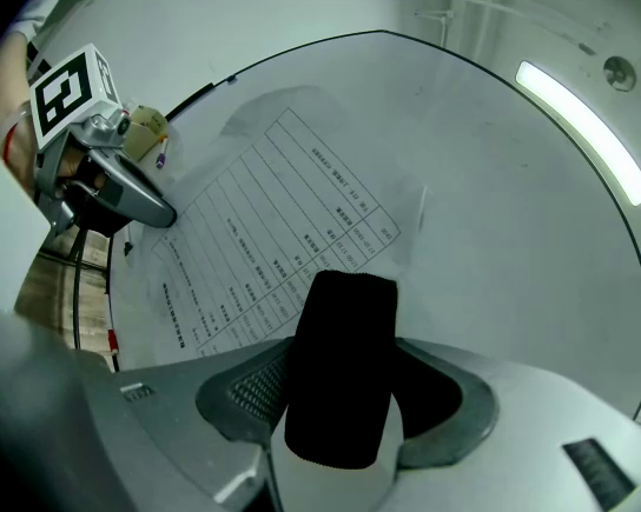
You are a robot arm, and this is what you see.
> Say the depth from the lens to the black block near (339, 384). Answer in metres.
That's 0.089 metres.
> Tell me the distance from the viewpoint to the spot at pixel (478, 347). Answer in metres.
Somewhere near 0.086 metres.
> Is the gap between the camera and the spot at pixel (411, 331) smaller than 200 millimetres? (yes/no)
yes
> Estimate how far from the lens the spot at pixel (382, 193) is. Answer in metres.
0.133 metres or so.
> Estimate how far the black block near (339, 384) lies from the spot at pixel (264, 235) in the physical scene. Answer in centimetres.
About 11.9 centimetres, straight-line.
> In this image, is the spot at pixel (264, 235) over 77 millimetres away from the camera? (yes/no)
yes
